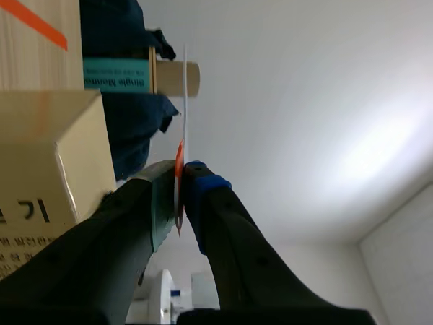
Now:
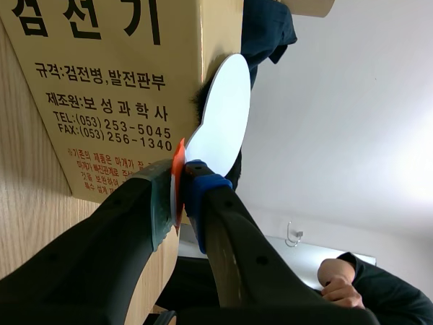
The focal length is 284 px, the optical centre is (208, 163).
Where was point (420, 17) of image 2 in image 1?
[273, 77]
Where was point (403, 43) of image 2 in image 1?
[267, 95]
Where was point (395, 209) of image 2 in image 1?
[297, 222]
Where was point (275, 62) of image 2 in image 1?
[164, 131]
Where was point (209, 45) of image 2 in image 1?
[85, 212]
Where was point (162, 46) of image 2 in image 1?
[53, 222]
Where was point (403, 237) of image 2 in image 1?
[308, 244]
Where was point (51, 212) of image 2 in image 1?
out of view
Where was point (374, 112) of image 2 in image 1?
[260, 147]
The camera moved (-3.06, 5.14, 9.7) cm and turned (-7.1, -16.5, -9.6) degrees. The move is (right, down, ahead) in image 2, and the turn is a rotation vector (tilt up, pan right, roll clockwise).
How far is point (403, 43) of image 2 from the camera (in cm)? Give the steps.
Match in image 1: (267, 95)
Lens distortion: too large to triangulate
Estimated depth ≈ 98.6 cm
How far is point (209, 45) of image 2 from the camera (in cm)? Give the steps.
Match in image 1: (85, 212)
Lens distortion: small
Without the rotation = (85, 212) rotated by (7.1, 16.5, 9.6) degrees = (171, 161)
Parallax in y = 161 − 45 = 116 px
Pixels from centre = 161 − 163 = -2 px
Depth = (focal length × move down − pixels from centre × move ahead) ÷ parallax = (284 × 5.14 − (-2) × 9.7) ÷ 116 = (1459.76 − (-19.4)) ÷ 116 = 1479.16 ÷ 116 = 12.8 cm
